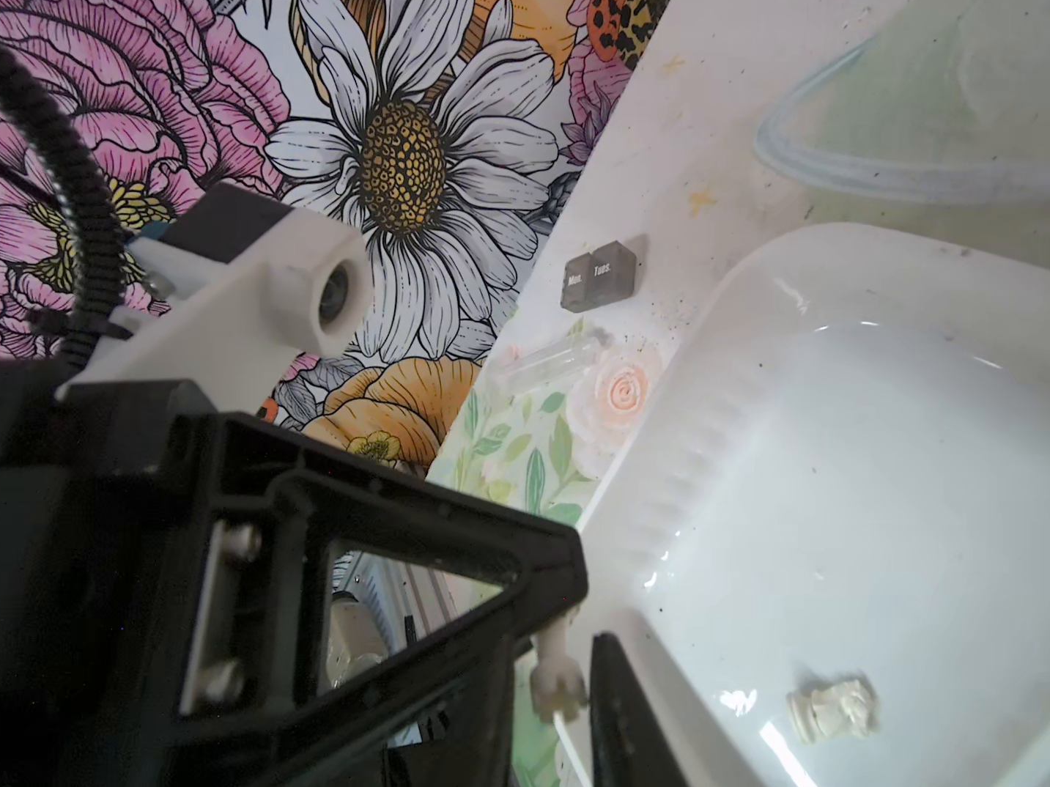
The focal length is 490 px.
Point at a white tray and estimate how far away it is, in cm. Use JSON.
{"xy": [937, 481], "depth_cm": 20.0}
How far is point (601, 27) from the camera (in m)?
0.471
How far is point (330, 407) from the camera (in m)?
0.511
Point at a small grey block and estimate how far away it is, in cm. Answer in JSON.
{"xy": [580, 267], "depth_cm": 38.1}
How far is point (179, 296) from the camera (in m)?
0.126
